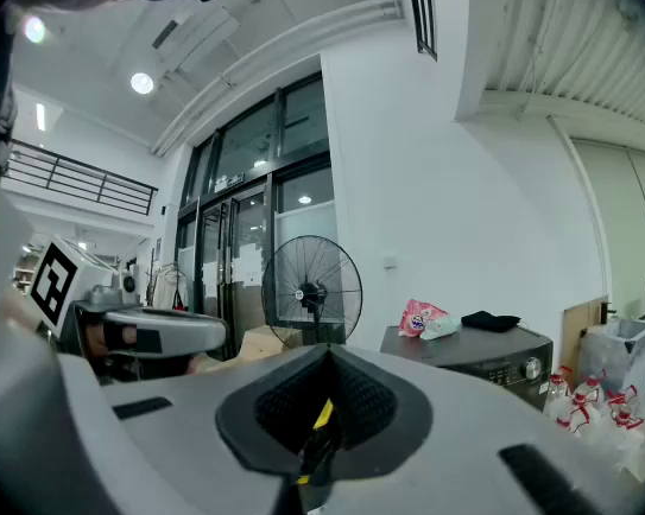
checking depth order, the spot at pixel <248, 331> or the spot at pixel <251, 202> nearer the camera?

It's the spot at pixel <248, 331>.

Please compute the straight-line distance between the spot at pixel <442, 166> and the spot at pixel <251, 202>.

That's roughly 7.5 feet.

what depth is the spot at pixel <472, 156> at

The spot at pixel <472, 156> sits about 3.6 feet away.

Tell me the distance between the camera and the spot at pixel <431, 138>.

Around 4.0 feet.

Estimate the distance between the camera and the spot at pixel <442, 166>.

It's roughly 3.9 feet from the lens.

Estimate the real-world distance between the spot at pixel <240, 323> and the spot at pixel <248, 331>.

2.7 feet or so.

Find the depth of the spot at pixel <240, 323>.

Roughly 7.2 feet from the viewpoint.

